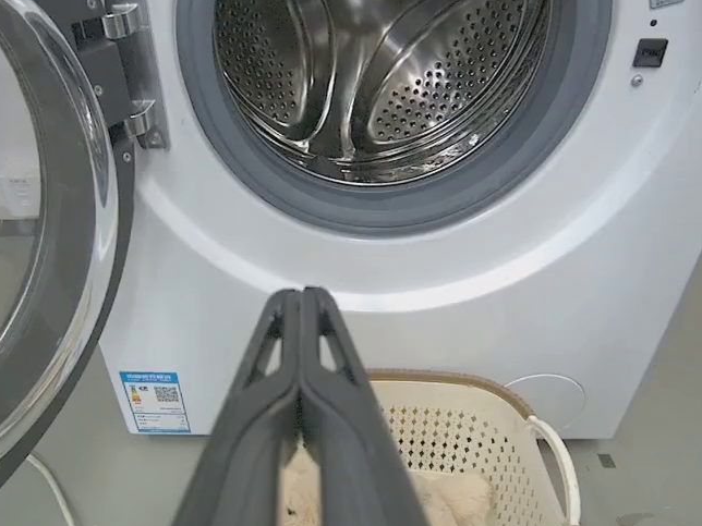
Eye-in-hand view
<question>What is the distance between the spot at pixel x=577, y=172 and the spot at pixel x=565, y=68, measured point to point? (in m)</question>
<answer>0.095 m</answer>
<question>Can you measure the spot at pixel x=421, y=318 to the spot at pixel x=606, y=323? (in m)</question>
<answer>0.190 m</answer>
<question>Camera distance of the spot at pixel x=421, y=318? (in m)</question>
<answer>0.551 m</answer>
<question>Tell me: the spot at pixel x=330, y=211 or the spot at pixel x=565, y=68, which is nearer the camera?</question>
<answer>the spot at pixel x=565, y=68</answer>
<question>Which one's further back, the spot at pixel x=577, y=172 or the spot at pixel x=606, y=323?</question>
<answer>the spot at pixel x=606, y=323</answer>
